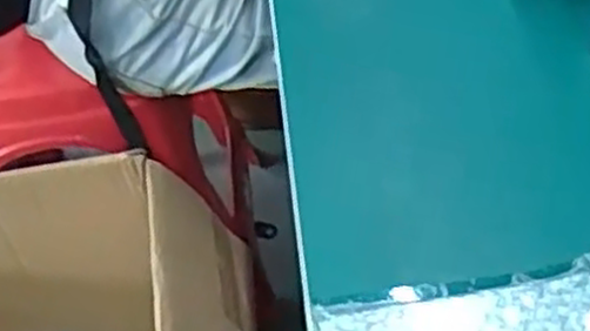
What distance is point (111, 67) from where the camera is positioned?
0.821 metres

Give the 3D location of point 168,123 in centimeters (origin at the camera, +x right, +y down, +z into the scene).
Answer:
(-13.1, -4.4, 93.9)

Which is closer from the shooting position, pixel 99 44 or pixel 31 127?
pixel 99 44

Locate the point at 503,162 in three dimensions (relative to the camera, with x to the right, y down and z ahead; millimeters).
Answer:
(151, -2, 621)

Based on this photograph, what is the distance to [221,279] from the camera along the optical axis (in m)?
0.858

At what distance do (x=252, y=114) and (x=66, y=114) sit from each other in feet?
1.720

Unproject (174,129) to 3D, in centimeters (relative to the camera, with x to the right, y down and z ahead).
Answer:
(-12.6, -3.8, 94.9)

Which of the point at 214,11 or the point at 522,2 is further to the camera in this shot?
the point at 214,11

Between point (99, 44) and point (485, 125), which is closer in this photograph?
point (485, 125)

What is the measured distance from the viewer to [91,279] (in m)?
0.925

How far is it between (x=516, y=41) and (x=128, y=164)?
438mm

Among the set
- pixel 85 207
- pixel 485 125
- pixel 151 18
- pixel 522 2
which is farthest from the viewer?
pixel 85 207

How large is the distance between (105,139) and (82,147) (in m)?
0.028

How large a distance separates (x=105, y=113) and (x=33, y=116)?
7.3 centimetres

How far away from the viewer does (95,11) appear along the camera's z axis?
2.580 ft

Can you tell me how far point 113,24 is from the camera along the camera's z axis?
796 millimetres

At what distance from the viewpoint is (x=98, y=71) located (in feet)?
2.729

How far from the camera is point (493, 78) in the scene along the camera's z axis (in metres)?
0.587

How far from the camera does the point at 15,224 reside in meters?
0.896

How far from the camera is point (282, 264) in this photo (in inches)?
50.63

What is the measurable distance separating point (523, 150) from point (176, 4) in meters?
0.353

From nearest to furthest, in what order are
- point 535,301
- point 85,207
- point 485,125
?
point 535,301, point 485,125, point 85,207

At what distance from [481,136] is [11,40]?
0.524m
